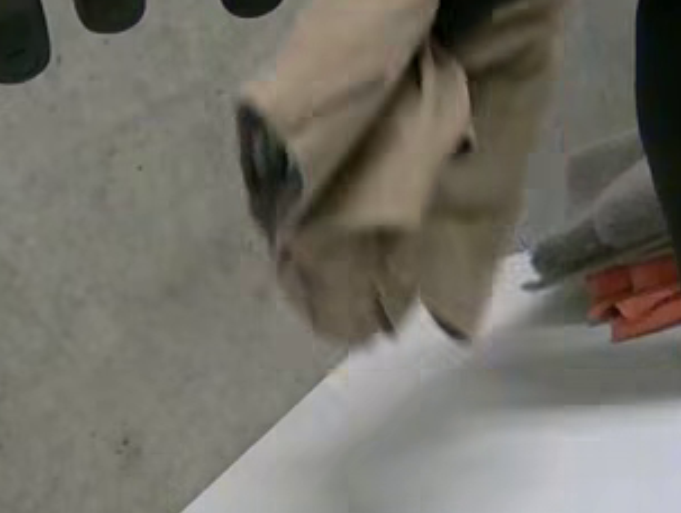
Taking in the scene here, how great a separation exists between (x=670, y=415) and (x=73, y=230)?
1.518 feet

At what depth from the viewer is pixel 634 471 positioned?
1.578ft

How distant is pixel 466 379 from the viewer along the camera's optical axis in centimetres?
69.9

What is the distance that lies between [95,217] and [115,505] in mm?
236

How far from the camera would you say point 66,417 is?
67.1 cm

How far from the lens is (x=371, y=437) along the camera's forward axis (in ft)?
2.231

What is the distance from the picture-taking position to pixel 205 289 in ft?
2.591

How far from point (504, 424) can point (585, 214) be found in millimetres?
160

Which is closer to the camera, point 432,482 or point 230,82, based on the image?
point 432,482

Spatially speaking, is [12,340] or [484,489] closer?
[484,489]

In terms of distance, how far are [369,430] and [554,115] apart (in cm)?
71.3

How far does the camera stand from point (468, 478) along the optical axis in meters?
0.554

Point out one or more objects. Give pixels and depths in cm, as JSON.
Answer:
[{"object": "grey towel", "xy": [612, 223], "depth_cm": 61.5}]

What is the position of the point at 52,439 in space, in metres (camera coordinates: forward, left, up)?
(0.660, 0.223, -0.142)

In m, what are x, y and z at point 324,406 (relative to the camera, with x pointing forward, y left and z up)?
(0.793, 0.015, -0.136)

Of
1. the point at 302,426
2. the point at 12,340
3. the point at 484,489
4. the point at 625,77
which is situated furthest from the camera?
the point at 625,77

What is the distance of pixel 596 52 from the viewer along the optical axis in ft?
4.529

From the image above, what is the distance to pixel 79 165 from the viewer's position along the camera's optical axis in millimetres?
722
